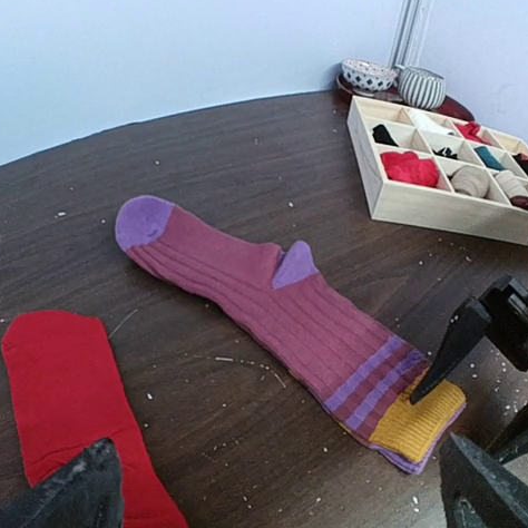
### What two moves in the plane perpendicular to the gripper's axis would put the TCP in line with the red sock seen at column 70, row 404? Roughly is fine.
14 cm to the left, then 8 cm down

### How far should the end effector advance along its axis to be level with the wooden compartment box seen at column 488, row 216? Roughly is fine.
32 cm

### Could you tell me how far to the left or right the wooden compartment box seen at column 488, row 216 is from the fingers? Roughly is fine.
24 cm to the right

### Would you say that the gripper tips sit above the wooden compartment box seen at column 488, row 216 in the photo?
no

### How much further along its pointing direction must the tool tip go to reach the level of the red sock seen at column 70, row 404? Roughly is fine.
9 cm

